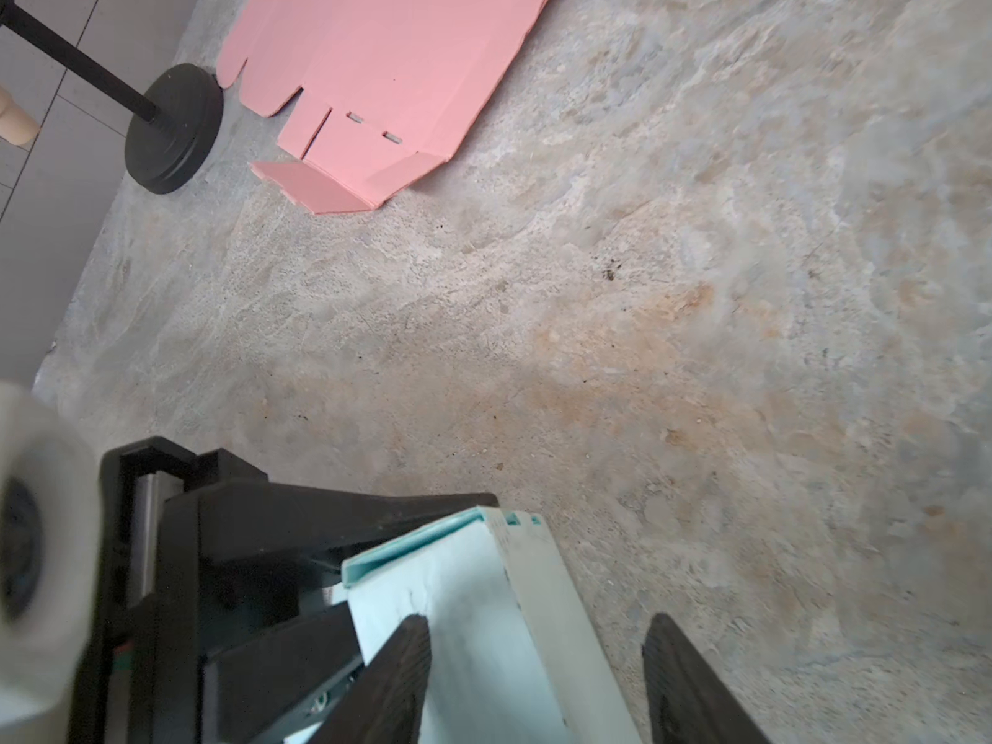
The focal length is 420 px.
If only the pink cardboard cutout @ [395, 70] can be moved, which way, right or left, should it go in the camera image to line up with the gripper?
right
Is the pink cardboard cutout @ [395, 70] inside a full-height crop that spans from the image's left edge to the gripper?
yes
